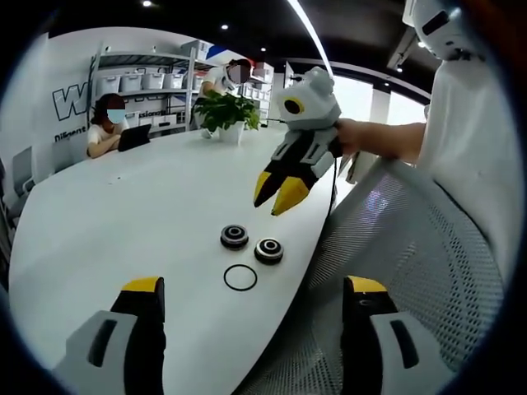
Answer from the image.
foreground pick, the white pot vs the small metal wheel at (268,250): The small metal wheel
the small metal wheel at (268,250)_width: 1.6 inches
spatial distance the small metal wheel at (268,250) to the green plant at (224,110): 31.8 inches
